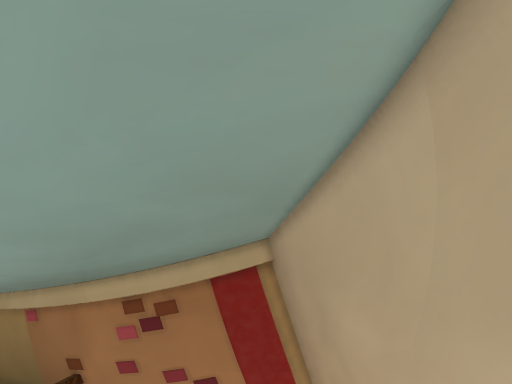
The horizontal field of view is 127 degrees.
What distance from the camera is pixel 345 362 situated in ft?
1.326

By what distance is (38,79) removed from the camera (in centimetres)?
6.8

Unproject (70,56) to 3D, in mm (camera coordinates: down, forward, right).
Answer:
(-64, 69, -87)

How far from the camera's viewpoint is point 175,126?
15.0 cm

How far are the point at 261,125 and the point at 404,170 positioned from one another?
0.478 feet

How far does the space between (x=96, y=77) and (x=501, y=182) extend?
25.8 centimetres

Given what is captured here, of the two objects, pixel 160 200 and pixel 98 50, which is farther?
pixel 160 200

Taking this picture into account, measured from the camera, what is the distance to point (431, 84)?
0.439 feet

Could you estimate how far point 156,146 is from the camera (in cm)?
16.2

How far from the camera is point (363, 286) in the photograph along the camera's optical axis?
30.6 cm

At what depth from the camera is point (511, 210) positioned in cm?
8.8

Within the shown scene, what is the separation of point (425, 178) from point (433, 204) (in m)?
0.025

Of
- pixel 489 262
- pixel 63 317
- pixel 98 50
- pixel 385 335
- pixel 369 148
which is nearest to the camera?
pixel 98 50

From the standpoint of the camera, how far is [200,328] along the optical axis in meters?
0.808

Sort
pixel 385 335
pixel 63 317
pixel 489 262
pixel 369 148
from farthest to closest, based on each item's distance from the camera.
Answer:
1. pixel 63 317
2. pixel 385 335
3. pixel 369 148
4. pixel 489 262

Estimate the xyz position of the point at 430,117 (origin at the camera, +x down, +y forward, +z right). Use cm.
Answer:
(-6.2, 14.6, 14.6)

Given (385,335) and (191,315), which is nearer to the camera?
(385,335)

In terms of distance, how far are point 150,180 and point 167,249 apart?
1.261ft

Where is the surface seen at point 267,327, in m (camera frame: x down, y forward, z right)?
(0.557, 0.833, 0.047)

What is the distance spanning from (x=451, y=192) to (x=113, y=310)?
1.135 metres

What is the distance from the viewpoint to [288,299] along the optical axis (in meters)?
0.813

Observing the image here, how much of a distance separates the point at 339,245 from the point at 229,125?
284mm

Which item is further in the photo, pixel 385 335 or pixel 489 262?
pixel 385 335
